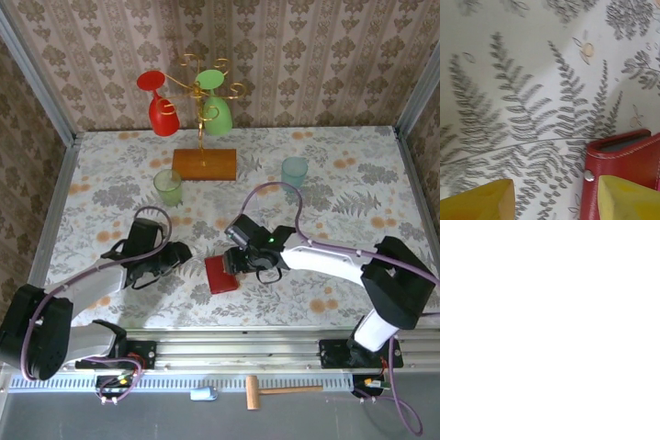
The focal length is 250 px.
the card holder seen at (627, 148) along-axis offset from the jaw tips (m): 0.05
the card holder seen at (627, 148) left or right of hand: right
